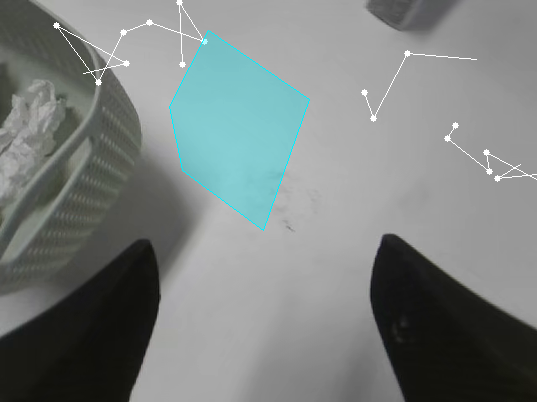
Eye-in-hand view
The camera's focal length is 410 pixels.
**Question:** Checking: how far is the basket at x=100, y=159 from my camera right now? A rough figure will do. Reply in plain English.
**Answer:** I'd estimate 195 millimetres.

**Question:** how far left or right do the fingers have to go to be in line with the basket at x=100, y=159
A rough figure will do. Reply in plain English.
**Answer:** About 76 millimetres to the left, I think.

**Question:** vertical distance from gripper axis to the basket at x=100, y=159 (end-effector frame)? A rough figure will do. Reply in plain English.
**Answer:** Looks like 4 millimetres up.

